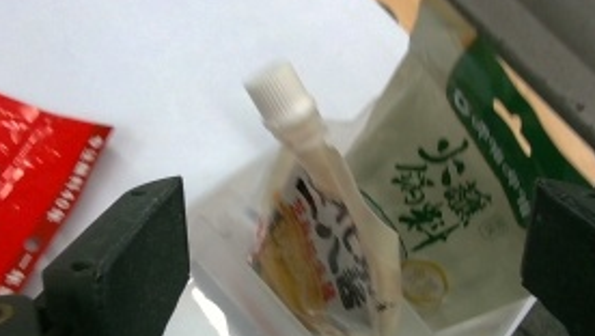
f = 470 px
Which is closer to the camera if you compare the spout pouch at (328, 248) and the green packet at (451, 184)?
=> the spout pouch
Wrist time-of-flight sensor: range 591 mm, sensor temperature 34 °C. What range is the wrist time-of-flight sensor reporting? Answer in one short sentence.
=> The sensor is reporting a range of 591 mm.
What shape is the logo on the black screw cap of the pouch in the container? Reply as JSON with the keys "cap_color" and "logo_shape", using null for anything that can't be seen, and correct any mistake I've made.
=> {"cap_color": "white", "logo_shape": null}
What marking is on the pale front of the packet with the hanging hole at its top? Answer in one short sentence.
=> It has large dark green Chinese characters printed on it.
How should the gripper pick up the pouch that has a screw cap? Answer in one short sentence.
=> Grip it gently around the neck just below the cap and lift it straight out, without squeezing the soft body.
